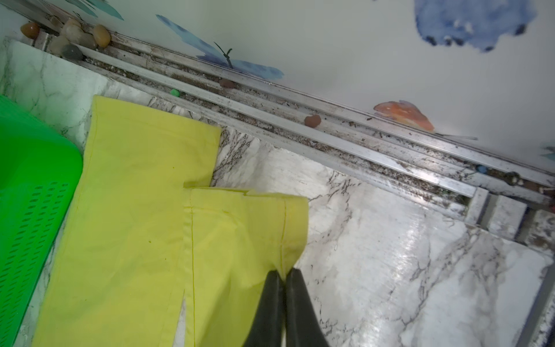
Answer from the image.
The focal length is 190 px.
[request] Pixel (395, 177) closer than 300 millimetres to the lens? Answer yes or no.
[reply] Yes.
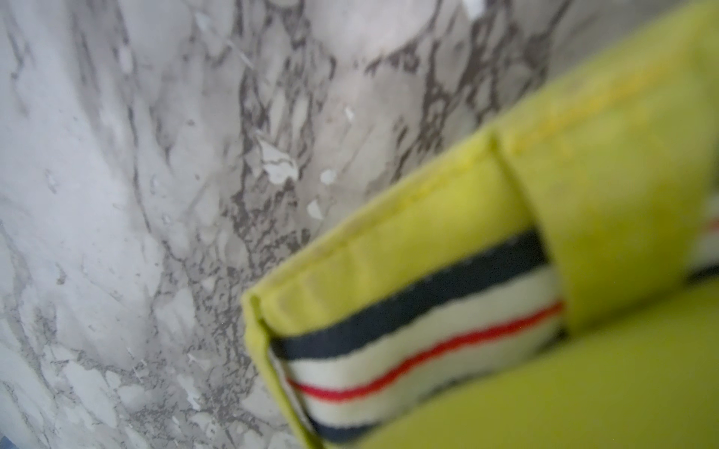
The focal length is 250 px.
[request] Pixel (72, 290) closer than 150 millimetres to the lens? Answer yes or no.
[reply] Yes.
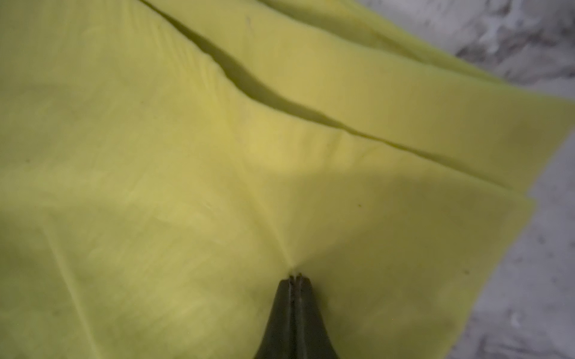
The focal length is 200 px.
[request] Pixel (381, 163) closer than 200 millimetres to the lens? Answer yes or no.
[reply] Yes.
